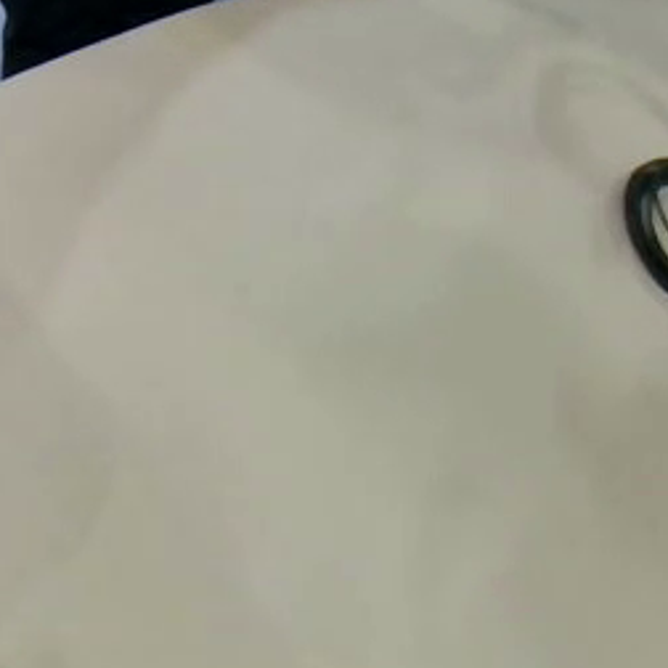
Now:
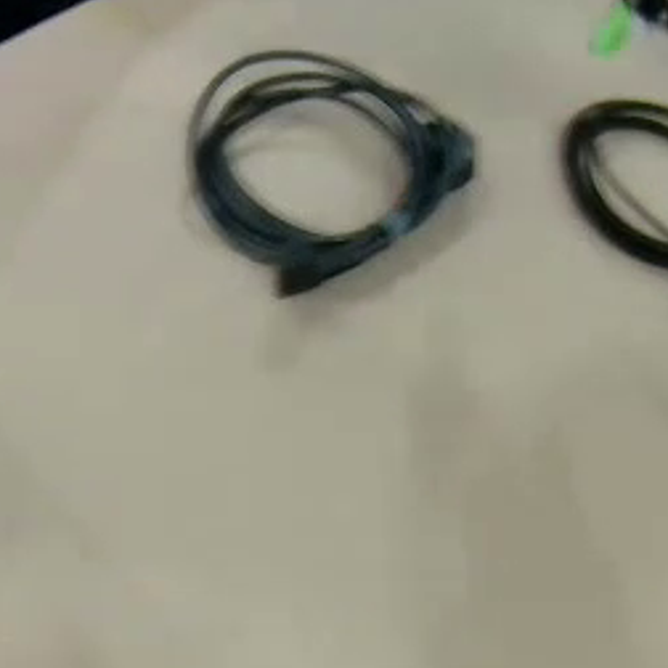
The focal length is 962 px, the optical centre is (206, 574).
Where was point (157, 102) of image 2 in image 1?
[254, 112]
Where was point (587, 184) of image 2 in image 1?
[647, 232]
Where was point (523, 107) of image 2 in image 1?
[591, 156]
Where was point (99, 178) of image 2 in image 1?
[196, 176]
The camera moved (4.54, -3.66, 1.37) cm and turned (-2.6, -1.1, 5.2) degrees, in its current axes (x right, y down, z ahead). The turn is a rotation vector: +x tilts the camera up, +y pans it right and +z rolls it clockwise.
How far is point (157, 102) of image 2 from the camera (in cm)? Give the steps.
Same point in image 1: (254, 112)
Lens distortion: too large to triangulate
Estimated depth ≈ 56.4 cm
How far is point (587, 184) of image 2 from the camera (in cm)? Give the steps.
Same point in image 1: (647, 232)
Lens distortion: too large to triangulate
Estimated depth ≈ 56.0 cm
